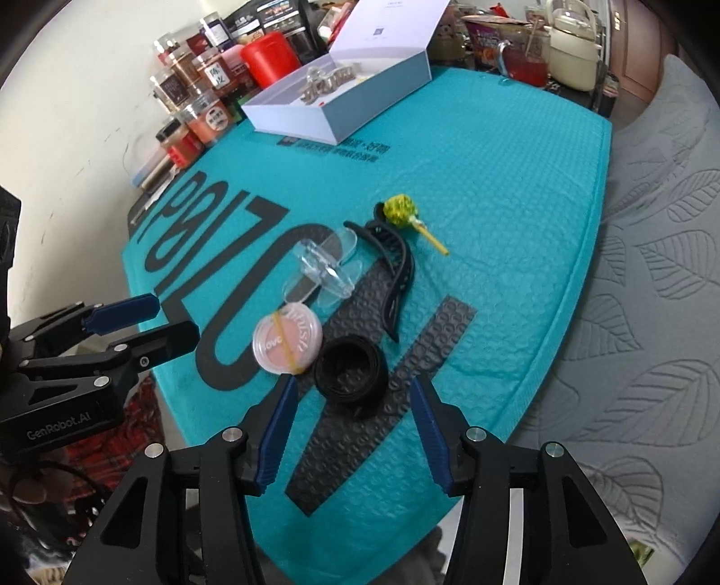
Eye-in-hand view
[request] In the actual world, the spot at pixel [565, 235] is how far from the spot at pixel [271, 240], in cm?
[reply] Roughly 26 centimeters
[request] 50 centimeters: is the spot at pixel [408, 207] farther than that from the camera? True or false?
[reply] False
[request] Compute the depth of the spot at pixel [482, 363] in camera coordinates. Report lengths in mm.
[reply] Roughly 156 millimeters
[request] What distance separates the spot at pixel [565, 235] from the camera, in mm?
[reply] Roughly 166 millimeters
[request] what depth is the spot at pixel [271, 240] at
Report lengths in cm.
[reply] Roughly 26 centimeters
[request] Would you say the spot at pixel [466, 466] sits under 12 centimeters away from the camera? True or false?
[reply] True
